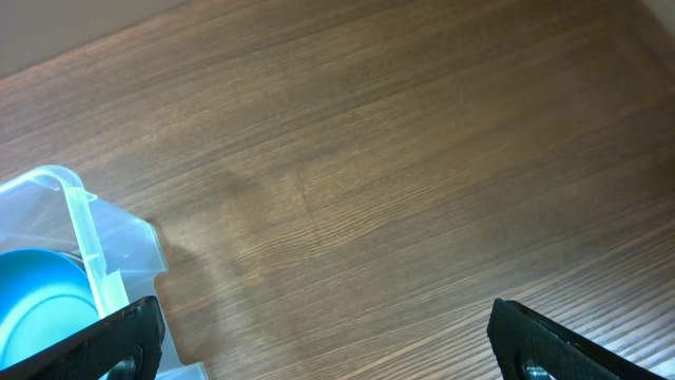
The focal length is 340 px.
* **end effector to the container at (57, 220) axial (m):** 0.198
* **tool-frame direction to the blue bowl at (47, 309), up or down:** down
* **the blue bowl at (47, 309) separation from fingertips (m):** 0.385
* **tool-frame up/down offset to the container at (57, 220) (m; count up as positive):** -0.085
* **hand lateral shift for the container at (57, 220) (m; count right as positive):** -0.257
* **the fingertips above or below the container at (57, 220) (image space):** below
